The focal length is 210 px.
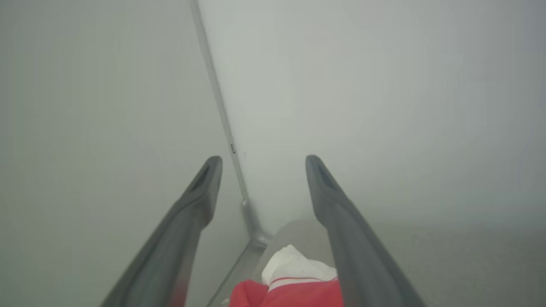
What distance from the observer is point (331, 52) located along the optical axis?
505 millimetres

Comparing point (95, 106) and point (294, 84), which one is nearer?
point (95, 106)

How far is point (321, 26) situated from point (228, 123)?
1.368 feet

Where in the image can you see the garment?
[295, 287]

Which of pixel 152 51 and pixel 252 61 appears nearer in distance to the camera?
pixel 152 51

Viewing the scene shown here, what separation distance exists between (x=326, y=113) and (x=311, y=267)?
40.0cm

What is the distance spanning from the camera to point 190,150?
1.950 feet

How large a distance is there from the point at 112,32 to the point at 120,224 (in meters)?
0.41

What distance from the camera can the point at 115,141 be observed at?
42.9 centimetres

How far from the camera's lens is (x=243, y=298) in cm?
26.7

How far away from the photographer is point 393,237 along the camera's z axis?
390 millimetres

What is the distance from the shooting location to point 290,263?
312 mm

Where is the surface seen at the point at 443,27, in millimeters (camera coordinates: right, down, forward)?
(340, -252, 395)

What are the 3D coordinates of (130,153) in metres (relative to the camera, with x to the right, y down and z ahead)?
(-0.314, 0.001, 0.458)

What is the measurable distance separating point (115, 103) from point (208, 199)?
476 millimetres

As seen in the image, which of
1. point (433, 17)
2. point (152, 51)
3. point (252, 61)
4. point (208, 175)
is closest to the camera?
point (208, 175)

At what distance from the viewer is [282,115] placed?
63.7 centimetres
